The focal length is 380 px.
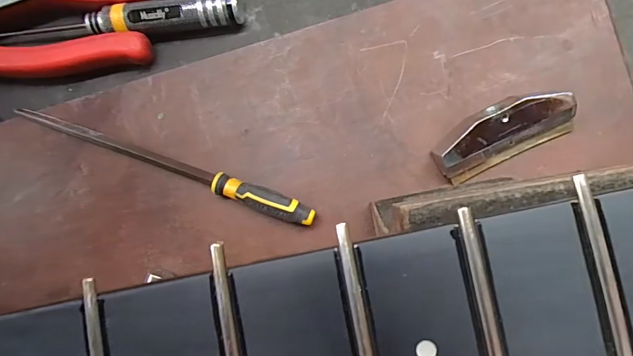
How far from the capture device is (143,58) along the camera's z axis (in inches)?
8.54

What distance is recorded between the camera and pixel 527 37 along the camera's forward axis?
18.7cm

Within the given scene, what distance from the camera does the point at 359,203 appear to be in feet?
0.62

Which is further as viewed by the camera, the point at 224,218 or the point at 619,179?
the point at 224,218

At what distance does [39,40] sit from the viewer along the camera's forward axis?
220 mm

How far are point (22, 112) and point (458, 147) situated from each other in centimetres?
21.9

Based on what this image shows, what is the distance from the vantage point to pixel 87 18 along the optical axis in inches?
8.45

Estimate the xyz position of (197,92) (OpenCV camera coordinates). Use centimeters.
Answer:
(-6.1, -4.4, 19.6)

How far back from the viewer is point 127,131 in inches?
7.72

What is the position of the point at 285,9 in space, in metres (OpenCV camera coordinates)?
(-0.018, -0.098, 0.223)

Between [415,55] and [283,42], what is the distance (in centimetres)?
6.6

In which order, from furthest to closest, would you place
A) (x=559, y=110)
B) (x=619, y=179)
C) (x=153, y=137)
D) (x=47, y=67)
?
1. (x=47, y=67)
2. (x=153, y=137)
3. (x=559, y=110)
4. (x=619, y=179)

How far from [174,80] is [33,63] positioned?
8.7cm

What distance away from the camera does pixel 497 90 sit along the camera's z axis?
0.19 meters

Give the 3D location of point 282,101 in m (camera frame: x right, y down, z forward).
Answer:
(-0.017, -0.039, 0.193)

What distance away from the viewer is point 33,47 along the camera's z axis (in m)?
0.21

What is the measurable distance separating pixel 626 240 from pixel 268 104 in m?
0.15

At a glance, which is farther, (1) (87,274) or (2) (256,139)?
(1) (87,274)

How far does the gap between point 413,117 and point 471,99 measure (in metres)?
0.03

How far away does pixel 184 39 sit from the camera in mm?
223

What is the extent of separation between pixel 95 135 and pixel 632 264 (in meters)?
0.22

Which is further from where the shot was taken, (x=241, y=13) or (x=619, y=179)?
(x=241, y=13)

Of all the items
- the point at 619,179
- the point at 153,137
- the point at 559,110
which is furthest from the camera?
the point at 153,137
